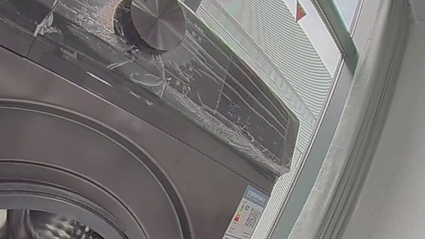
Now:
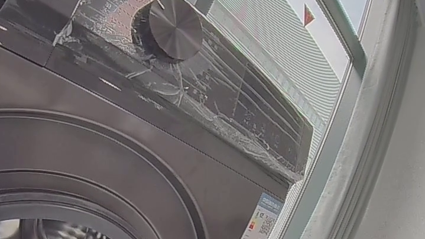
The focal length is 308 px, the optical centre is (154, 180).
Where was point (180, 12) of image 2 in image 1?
[162, 3]
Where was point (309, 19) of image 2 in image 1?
[301, 14]
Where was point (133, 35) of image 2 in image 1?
[114, 25]
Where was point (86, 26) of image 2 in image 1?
[67, 17]
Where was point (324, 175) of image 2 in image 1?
[314, 170]
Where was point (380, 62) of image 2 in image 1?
[372, 58]
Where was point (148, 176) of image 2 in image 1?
[130, 167]
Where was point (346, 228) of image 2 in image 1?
[336, 223]
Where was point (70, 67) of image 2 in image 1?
[57, 61]
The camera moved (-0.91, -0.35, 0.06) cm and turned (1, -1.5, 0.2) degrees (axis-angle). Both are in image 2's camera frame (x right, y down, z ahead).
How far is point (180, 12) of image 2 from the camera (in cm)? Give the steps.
Same point in image 1: (162, 3)
Lens distortion: too large to triangulate
Depth ~ 24.7 cm
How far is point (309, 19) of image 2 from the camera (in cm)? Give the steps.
Same point in image 1: (301, 14)
Lens distortion: too large to triangulate
Depth ~ 141.5 cm
